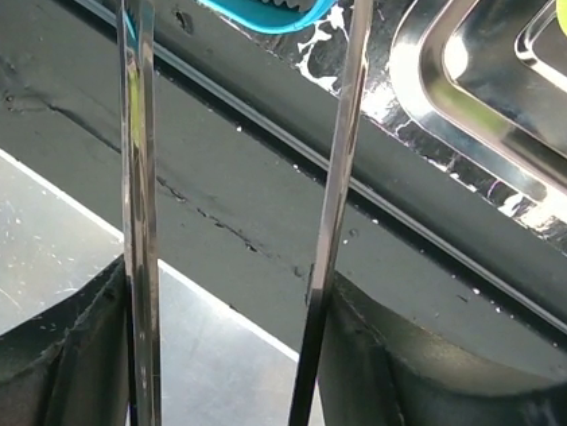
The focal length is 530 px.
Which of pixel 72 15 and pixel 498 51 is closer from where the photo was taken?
pixel 498 51

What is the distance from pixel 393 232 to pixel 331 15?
0.114m

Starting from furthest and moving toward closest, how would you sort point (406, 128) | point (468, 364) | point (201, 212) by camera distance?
point (201, 212)
point (406, 128)
point (468, 364)

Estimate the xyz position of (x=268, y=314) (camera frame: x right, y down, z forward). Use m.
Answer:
(-0.010, 0.064, 0.337)

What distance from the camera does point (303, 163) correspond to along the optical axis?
0.274m

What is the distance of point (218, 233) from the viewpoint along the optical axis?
0.311 metres

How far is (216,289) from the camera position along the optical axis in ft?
1.111

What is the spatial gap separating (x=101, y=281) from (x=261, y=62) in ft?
0.544

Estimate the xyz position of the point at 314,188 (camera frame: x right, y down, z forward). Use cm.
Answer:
(1.6, -1.3, 27.6)

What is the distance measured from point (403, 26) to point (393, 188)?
0.087 metres

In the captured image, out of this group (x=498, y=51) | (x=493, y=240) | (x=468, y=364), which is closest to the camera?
(x=468, y=364)

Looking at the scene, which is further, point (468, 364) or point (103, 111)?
point (103, 111)

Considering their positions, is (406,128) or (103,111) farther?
(103,111)

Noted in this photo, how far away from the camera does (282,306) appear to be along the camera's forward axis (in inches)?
12.97

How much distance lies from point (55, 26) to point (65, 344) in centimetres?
23.6

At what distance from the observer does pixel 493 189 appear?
24.7 cm

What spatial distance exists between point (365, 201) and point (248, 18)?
5.09 inches

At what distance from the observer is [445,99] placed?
224mm

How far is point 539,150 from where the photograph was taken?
229mm

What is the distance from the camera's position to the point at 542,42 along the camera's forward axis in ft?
0.676

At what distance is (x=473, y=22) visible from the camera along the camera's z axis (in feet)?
0.684

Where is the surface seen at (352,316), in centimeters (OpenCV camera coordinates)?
(1.3, 1.9, 10.1)

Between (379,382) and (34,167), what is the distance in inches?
12.19
